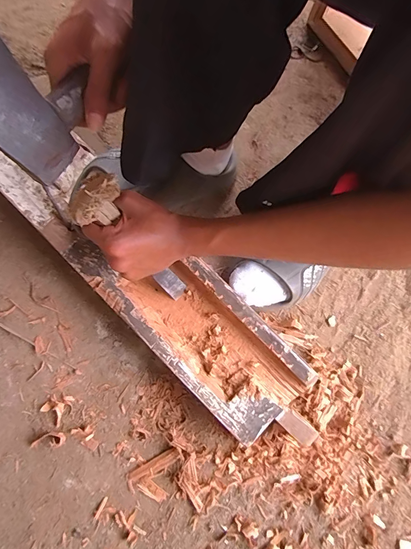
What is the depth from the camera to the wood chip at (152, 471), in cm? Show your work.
Opposite edges: (127, 484), (179, 452)
Physical size across the view ≈ 8.6 cm
Size in the image = sqrt((179 - 127)^2 + (484 - 452)^2) = 61 px
Focal length ≈ 340 px
Distance from the camera = focal length * physical size / size in the image = 340 * 8.6 / 61 = 47.9 cm
